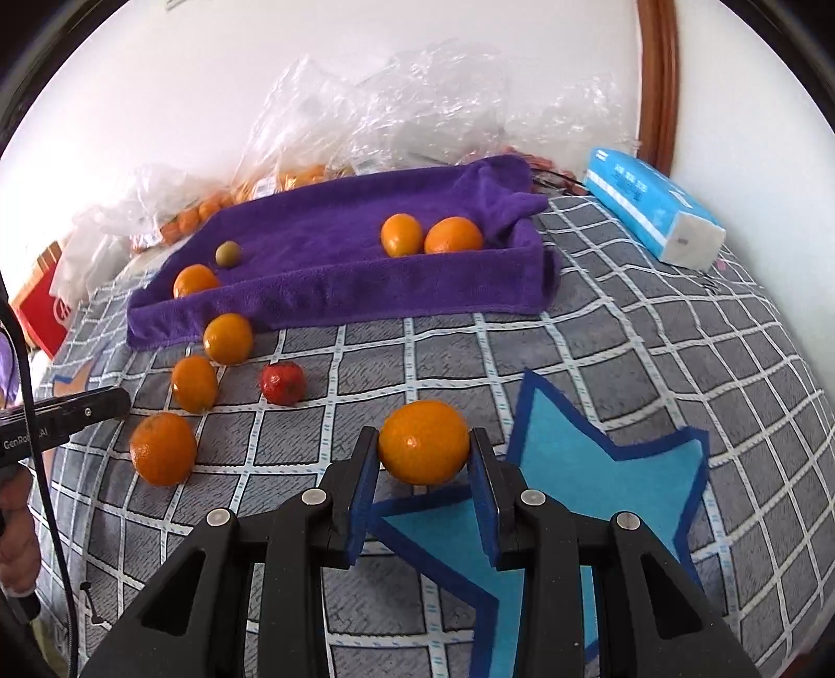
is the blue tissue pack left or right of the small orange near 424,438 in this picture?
right
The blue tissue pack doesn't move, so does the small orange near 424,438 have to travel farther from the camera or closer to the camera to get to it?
farther
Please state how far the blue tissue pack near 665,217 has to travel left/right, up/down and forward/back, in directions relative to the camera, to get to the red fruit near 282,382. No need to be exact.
11in to the left; 5in down; 2in back
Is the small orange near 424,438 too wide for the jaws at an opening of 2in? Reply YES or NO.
NO
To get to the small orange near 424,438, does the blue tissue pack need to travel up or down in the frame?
down
